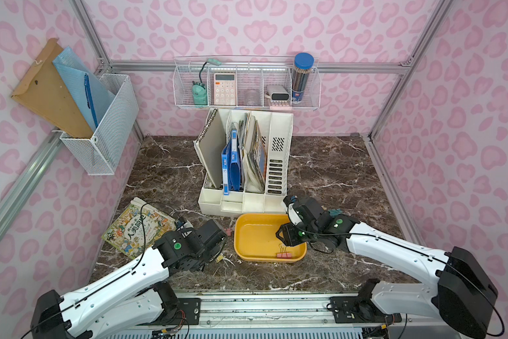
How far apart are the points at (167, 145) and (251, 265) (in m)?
0.694
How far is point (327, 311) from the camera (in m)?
0.754
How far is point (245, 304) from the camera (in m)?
0.773
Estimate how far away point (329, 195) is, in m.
1.013
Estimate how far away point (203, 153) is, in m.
0.862
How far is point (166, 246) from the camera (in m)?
0.529
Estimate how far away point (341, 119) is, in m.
1.199
